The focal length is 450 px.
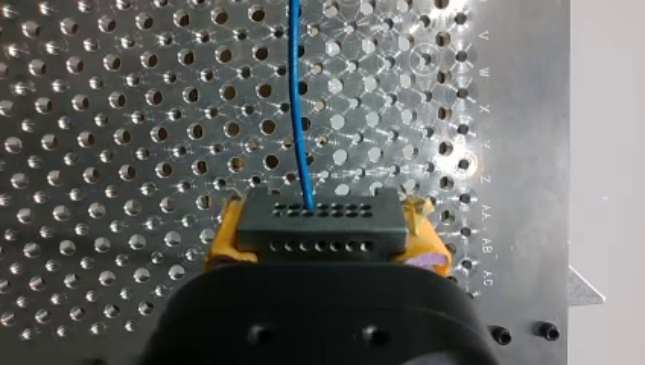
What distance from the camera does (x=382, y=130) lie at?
0.256 metres

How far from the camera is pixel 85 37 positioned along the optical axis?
243mm

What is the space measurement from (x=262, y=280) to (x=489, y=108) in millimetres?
210

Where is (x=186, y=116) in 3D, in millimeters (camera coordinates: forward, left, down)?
(251, 74, -39)

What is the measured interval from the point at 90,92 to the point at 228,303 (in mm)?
213

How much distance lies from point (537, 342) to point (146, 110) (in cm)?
26.7

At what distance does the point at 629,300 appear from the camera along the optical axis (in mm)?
287

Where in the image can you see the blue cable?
(297, 99)

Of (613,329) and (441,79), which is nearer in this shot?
(441,79)

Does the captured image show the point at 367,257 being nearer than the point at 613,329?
Yes

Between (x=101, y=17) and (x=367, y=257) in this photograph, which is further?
(x=101, y=17)

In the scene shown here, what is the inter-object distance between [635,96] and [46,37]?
12.92 inches

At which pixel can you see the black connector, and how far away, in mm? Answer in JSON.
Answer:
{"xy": [318, 224], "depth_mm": 117}

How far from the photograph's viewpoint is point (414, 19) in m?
0.247

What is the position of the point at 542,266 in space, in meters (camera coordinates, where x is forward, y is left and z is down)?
(0.272, -0.131, 0.047)

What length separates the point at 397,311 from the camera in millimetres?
78

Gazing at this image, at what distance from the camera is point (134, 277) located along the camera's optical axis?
0.266 meters

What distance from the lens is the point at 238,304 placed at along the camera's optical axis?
79 mm

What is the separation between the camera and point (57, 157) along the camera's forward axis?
0.829ft
